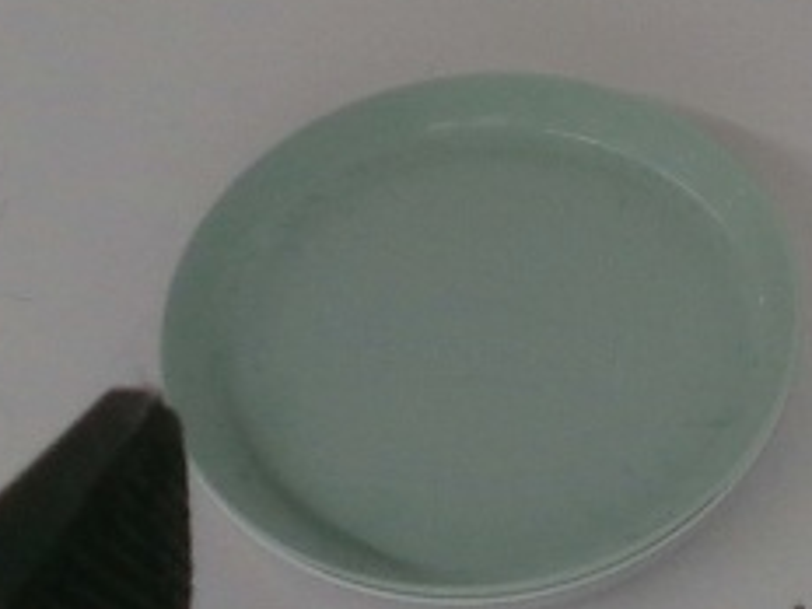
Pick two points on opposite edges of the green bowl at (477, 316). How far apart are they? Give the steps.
Real size: about 18.3 cm
Opposite edges: (166, 339), (792, 339)
Size in pixels = 792 - 166 = 626 px
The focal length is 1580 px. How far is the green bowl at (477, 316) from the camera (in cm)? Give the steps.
Depth = focal length * real size / size in pixels = 1580 * 18.3 / 626 = 46.2 cm
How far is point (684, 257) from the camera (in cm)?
49.0
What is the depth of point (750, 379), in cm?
45.5
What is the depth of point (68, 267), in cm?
51.9
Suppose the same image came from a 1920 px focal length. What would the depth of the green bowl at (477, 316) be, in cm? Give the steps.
Depth = focal length * real size / size in pixels = 1920 * 18.3 / 626 = 56.1 cm
